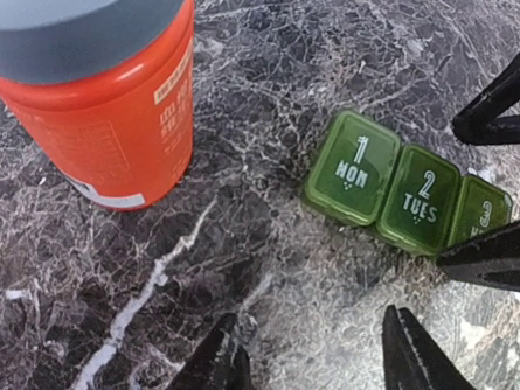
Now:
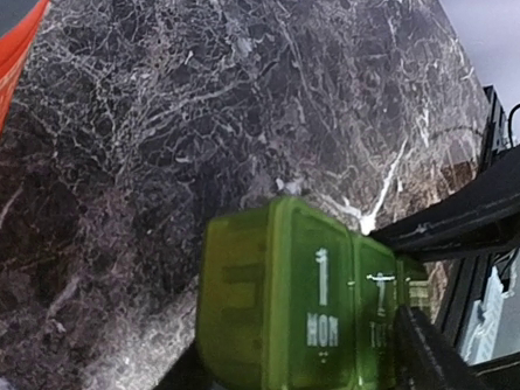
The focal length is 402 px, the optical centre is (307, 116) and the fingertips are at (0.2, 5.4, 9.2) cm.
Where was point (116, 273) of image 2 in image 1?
[309, 270]
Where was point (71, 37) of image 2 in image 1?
[247, 68]
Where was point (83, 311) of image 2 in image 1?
[276, 305]
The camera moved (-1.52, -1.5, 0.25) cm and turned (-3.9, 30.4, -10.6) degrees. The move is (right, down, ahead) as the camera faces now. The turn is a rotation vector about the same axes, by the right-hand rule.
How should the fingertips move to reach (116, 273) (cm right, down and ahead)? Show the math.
Match in image 1: (309, 270)
Lens distortion: too large to triangulate
Depth by eye ~ 12.5 cm
Right of the camera ~ -6.8 cm
Down from the camera ~ 5.6 cm
Offset = (right, down, depth) - fingertips = (-6.8, 5.6, 12.5) - (0.2, 5.4, 9.2) = (-7.0, 0.2, 3.3) cm
Is that point where the fingertips would close? no
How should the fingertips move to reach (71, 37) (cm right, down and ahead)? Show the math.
Match in image 1: (247, 68)
Lens distortion: too large to triangulate
Depth by eye ~ 13.9 cm
Right of the camera ~ -9.4 cm
Down from the camera ~ -3.1 cm
Offset = (right, down, depth) - fingertips = (-9.4, -3.1, 13.9) - (0.2, 5.4, 9.2) = (-9.6, -8.5, 4.7) cm
Is that point where the fingertips would close? no
